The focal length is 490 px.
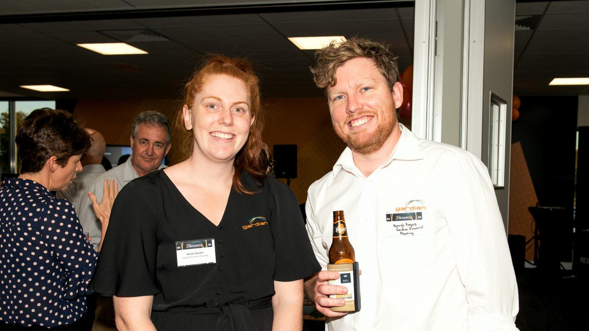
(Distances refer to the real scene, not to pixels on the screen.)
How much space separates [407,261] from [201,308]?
0.67 meters

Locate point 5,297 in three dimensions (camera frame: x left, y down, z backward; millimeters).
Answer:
(1252, 573, -2105)

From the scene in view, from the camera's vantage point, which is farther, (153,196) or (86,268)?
(86,268)

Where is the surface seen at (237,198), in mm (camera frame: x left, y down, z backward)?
(187, 107, -1584)

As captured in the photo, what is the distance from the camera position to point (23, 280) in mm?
2064

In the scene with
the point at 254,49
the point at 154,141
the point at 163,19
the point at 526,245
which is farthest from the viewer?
the point at 526,245

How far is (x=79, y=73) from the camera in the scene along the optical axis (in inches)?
345

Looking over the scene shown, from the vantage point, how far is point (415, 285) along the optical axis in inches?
61.6

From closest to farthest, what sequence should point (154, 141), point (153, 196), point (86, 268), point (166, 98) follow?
1. point (153, 196)
2. point (86, 268)
3. point (154, 141)
4. point (166, 98)

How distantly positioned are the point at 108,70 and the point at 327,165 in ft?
17.6

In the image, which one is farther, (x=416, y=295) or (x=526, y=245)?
(x=526, y=245)

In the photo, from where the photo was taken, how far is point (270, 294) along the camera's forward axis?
5.06ft

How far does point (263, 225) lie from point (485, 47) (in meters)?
1.28

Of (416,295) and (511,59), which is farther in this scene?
(511,59)

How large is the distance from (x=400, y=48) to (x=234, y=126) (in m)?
5.39

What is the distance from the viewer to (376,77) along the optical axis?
172 centimetres

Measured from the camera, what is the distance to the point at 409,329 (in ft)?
5.12

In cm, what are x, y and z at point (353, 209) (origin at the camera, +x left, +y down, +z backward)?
(-21, 16, -173)

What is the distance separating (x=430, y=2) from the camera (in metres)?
2.15

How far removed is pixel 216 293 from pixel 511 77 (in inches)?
75.8

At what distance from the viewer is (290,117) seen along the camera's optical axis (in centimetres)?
1173

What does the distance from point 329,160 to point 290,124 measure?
1.28 metres

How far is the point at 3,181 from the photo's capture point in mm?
2229
